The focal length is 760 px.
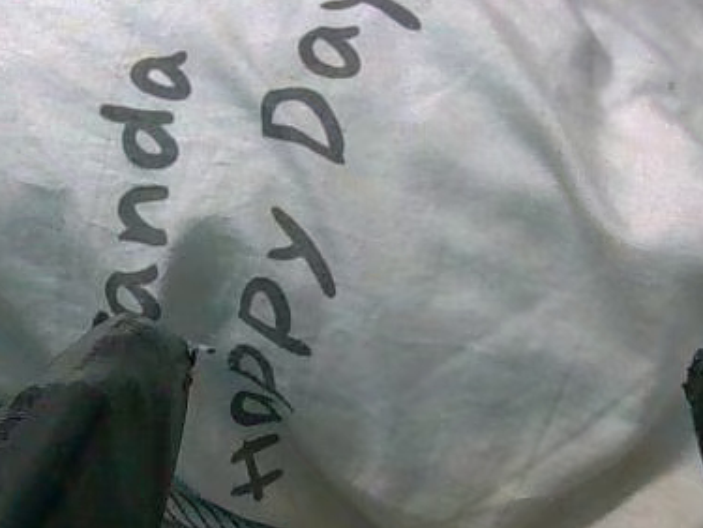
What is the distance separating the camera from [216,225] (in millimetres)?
177

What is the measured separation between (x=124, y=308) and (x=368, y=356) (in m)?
0.059

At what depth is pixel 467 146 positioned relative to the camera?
0.602ft

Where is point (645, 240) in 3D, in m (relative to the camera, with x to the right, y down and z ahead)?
(0.069, -0.005, 0.176)

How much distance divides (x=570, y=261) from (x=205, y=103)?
93 millimetres

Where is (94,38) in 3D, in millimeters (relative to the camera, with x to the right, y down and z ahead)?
(-62, -54, 192)

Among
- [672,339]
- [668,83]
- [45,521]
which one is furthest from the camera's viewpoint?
[668,83]

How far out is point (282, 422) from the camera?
0.190 meters

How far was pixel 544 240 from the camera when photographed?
0.584ft

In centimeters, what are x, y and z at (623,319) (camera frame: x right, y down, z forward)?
(6.4, 1.3, 17.6)

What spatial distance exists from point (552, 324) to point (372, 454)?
0.054 meters

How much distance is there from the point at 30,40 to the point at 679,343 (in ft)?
0.561

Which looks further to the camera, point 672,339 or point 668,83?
point 668,83

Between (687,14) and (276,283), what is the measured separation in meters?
0.164

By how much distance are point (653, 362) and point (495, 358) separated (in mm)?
37

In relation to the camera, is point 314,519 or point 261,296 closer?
point 261,296

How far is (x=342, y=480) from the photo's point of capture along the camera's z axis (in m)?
0.192

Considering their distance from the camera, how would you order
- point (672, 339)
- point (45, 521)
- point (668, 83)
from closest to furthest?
1. point (45, 521)
2. point (672, 339)
3. point (668, 83)

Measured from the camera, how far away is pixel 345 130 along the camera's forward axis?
0.184 meters

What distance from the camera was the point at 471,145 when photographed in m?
0.184

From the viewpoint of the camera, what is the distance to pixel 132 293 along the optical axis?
18.1 cm

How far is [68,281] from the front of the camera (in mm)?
184

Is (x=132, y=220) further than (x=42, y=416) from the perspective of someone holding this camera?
Yes
